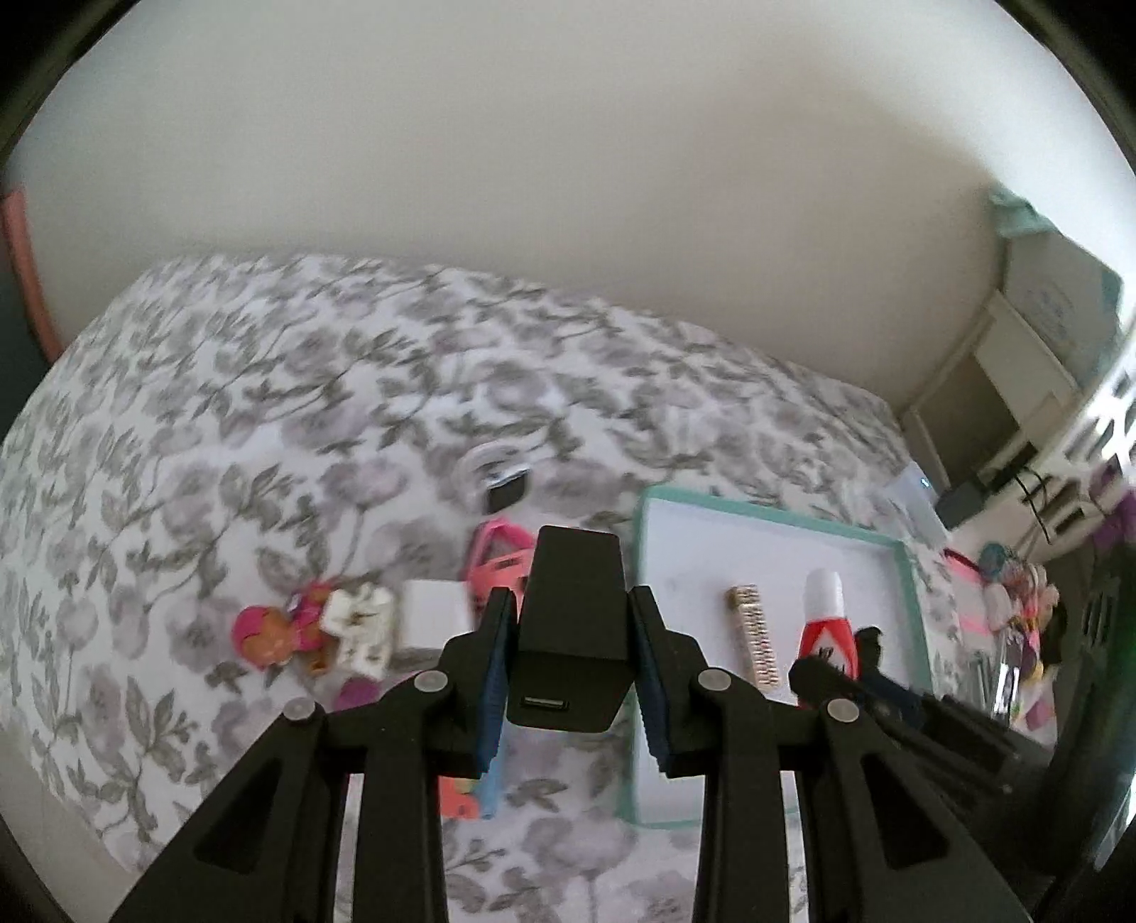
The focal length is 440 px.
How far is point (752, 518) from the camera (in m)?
0.328
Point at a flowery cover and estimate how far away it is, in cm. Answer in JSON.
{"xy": [285, 398], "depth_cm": 32.0}
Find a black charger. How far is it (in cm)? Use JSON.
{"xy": [569, 640], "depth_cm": 9.5}
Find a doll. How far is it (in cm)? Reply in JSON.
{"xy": [274, 629], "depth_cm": 19.5}
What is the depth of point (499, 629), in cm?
9.8
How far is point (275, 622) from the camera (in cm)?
19.9
